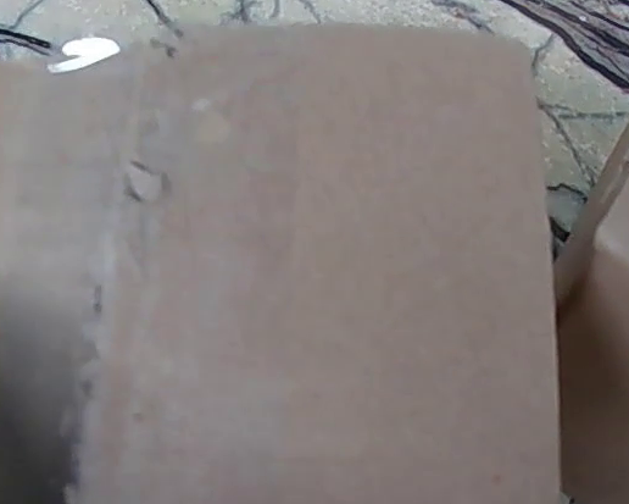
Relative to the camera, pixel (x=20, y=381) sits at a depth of 4.5 in.
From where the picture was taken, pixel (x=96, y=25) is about 14.2 in away.
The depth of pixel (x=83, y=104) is 5.3 in.
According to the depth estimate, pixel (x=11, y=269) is 4.8 in from the camera.
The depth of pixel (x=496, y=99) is 5.1 in.
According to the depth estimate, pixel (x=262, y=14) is 14.2 in from the camera.
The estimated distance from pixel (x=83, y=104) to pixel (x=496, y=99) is 2.7 in.
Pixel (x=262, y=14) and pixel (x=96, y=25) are 3.0 in apart.
